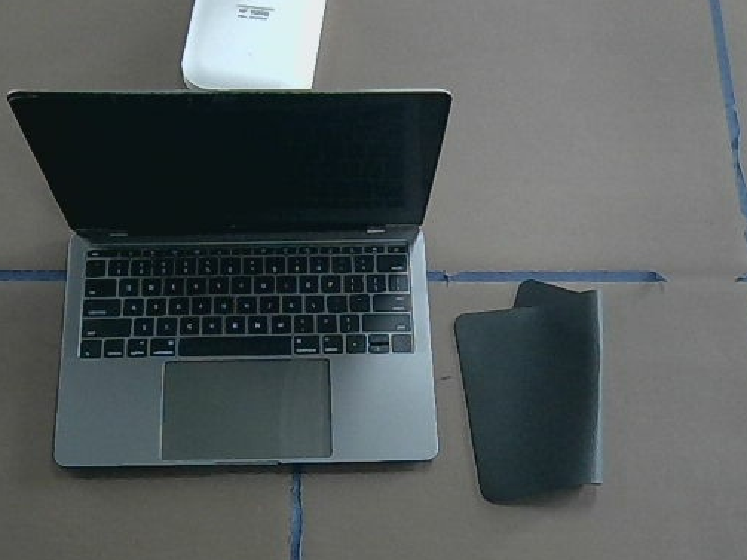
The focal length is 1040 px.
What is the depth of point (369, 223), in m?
0.90
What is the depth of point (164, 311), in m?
0.87
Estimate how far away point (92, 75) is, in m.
0.97
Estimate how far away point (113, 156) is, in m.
0.92
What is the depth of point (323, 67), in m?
0.98
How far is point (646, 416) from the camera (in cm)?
85.7
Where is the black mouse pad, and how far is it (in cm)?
(533, 366), 86.2 cm
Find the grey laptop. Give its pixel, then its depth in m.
(245, 282), 0.890 m
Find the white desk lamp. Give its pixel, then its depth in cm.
(254, 21), 96.6 cm
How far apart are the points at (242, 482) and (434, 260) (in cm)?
25.6
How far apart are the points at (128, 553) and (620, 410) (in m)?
0.41
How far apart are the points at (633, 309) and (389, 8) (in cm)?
37.9
